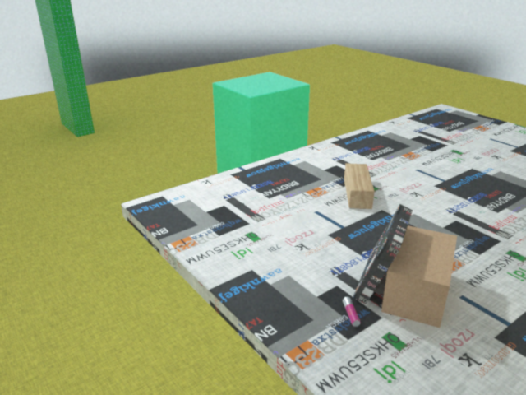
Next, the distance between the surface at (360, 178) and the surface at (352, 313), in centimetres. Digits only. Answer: 34.0
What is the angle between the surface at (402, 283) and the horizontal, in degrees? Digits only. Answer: 90
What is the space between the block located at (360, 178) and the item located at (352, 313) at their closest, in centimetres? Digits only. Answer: 25.3
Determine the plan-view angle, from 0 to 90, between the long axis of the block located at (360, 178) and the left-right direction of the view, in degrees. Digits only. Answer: 85
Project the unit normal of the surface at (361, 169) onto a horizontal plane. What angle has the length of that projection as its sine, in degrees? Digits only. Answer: 0
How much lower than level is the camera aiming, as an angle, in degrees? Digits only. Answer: 28
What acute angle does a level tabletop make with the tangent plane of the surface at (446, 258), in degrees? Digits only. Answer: 0
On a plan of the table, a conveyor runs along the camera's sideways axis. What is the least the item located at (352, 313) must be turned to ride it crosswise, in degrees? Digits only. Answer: 7
